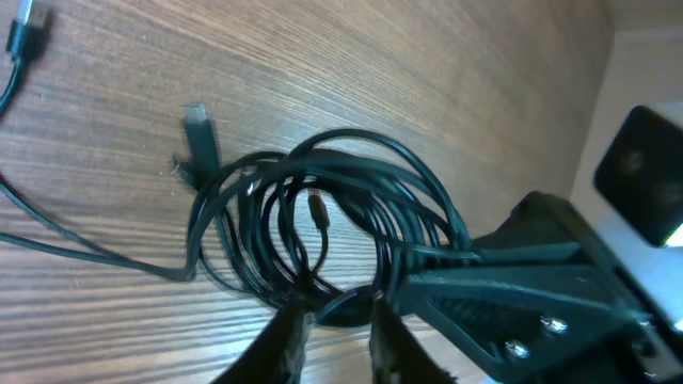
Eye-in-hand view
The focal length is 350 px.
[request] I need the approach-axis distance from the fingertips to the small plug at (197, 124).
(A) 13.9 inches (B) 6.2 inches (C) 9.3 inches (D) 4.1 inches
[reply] (B) 6.2 inches
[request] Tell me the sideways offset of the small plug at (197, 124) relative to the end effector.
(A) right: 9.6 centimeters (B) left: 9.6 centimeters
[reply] (B) left: 9.6 centimeters
